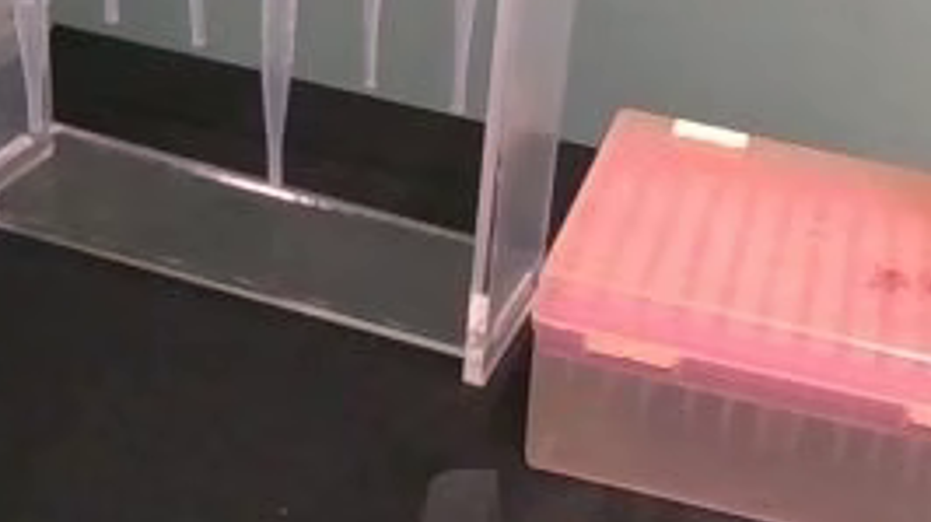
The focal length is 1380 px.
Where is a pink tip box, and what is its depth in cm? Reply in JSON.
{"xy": [792, 338], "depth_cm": 29.4}
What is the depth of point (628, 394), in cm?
30.5
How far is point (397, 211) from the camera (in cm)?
39.8
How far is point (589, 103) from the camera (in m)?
0.799
